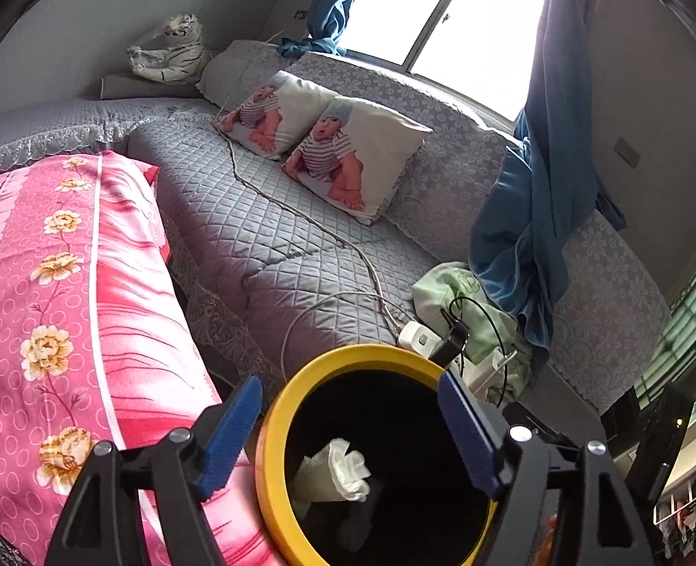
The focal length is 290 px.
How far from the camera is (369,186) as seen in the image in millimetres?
824

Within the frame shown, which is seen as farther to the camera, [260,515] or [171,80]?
[171,80]

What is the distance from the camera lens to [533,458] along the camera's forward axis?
0.06 meters

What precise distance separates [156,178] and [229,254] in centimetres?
24.5

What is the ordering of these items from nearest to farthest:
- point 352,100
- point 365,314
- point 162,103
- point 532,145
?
point 365,314 < point 532,145 < point 352,100 < point 162,103

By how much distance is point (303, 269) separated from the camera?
1.734ft

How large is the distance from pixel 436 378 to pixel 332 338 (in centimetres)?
17.9

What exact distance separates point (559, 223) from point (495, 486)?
2.656 ft

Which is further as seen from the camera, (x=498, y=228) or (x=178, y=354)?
(x=498, y=228)

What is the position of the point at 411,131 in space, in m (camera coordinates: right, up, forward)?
(0.190, 0.461, 0.783)

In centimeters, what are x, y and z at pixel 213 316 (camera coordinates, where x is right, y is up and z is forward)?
(-26.3, -6.2, 52.4)

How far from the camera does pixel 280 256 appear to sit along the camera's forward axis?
54.1 cm

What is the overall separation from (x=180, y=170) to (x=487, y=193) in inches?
34.22

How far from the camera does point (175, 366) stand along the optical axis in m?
0.21

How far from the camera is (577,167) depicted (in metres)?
0.58

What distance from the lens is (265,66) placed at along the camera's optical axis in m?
1.21

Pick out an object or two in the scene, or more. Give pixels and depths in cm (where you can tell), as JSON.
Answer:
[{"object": "yellow-rimmed bin", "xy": [274, 458], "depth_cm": 17.1}, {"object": "white tissue wad", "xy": [340, 472]}]

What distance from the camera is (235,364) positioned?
0.54 meters
